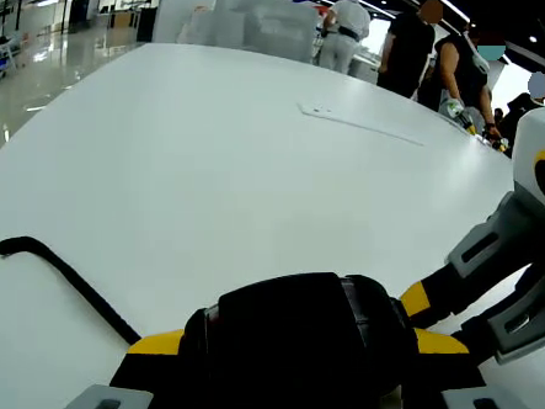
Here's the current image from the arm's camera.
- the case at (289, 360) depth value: 6.6cm
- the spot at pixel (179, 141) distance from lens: 27.8cm
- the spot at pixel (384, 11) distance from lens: 435.4cm
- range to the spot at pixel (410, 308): 12.8cm
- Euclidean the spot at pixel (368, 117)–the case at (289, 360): 58.4cm
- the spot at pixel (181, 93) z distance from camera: 39.7cm
